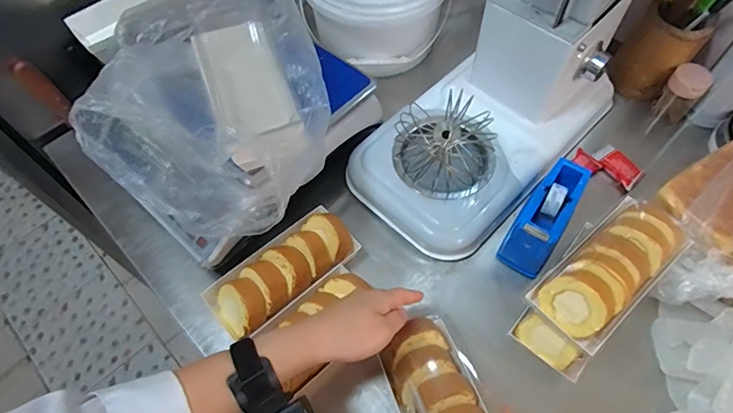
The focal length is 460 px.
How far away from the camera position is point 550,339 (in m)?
0.515

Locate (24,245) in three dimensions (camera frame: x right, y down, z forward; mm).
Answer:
(-1080, 125, 1451)

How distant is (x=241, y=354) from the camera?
1.249 feet

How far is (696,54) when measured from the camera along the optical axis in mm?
670

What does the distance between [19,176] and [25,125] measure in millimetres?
109

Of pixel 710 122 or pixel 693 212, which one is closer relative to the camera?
pixel 693 212

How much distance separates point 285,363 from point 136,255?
0.352 m

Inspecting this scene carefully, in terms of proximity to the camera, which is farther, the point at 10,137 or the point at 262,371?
the point at 10,137

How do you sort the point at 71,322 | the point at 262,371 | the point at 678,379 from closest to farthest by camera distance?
the point at 262,371
the point at 678,379
the point at 71,322

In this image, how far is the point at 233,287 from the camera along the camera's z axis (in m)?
0.549

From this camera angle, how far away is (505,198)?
60.6cm

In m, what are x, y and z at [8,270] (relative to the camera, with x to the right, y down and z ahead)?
(-1.111, 0.198, 1.424)

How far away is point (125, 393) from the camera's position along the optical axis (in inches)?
13.35

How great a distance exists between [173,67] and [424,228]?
36.2 cm

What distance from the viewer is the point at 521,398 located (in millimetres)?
540

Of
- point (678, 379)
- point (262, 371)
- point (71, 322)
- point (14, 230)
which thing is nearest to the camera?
point (262, 371)

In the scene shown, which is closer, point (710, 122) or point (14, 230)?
point (710, 122)

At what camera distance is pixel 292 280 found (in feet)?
1.798

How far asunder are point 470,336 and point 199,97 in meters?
0.437

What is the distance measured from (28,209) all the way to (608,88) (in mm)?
1713

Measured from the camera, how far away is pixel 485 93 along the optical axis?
707mm

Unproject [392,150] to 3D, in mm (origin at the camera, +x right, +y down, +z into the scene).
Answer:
(37, -78, 640)

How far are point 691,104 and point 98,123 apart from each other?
0.784m
